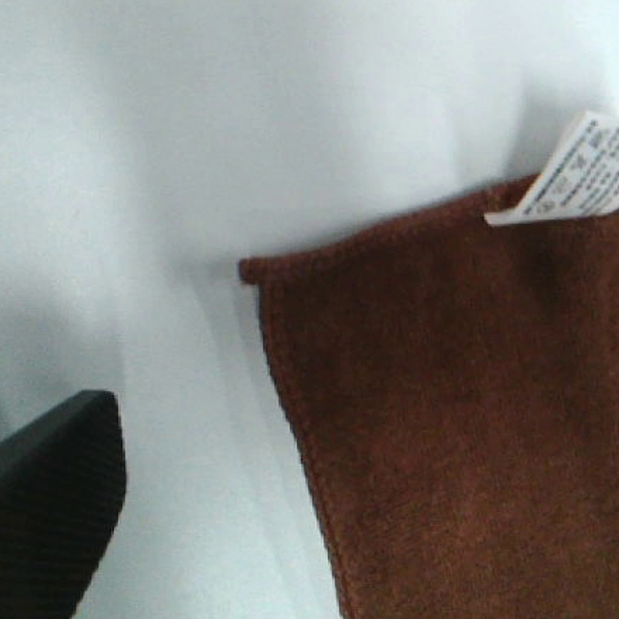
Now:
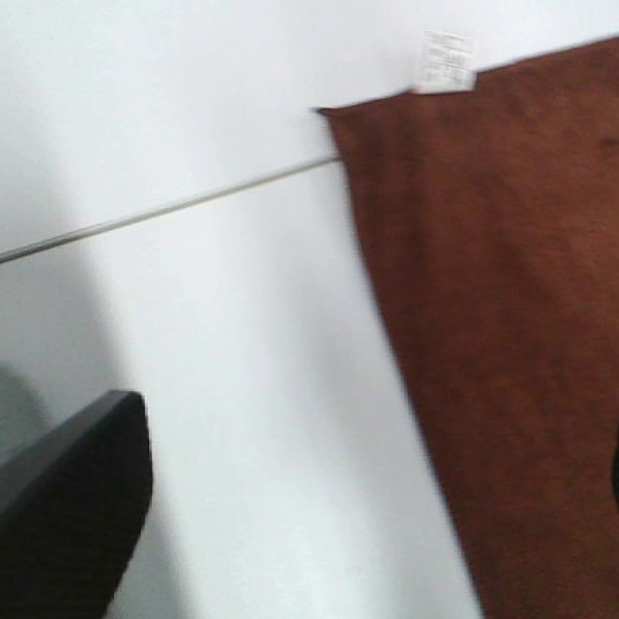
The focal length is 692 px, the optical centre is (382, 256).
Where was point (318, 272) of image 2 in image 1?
out of view
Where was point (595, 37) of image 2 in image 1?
out of view
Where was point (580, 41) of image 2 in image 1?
out of view
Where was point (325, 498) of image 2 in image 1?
out of view
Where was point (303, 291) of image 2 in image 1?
out of view
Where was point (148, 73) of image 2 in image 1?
out of view
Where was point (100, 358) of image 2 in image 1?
out of view
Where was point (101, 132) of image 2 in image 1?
out of view
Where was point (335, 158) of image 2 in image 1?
out of view
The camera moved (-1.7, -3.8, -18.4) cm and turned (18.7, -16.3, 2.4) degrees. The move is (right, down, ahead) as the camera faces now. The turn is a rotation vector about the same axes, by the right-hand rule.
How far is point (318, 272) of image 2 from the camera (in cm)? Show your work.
Same point in image 1: out of view, so can't triangulate
Depth ≈ 33.7 cm
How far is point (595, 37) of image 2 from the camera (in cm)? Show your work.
Same point in image 1: out of view, so can't triangulate
Depth ≈ 36.3 cm
